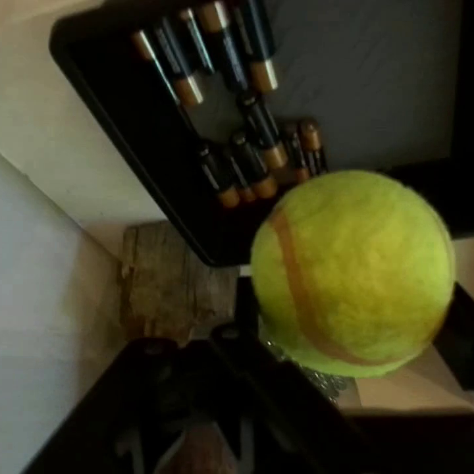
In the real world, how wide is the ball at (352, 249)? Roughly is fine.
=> 6 cm
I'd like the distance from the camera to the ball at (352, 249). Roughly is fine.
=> 13 cm
